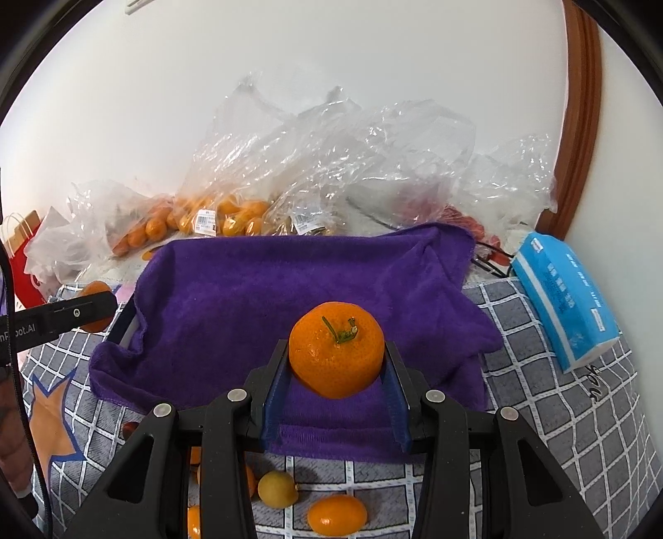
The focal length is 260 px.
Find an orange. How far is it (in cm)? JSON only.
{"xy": [337, 341], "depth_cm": 9.5}
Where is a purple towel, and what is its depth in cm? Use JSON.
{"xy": [217, 302], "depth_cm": 25.3}
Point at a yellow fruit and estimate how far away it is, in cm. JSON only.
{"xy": [277, 489], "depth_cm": 11.7}
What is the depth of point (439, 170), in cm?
22.7
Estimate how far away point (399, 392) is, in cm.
8.0
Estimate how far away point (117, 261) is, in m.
0.320
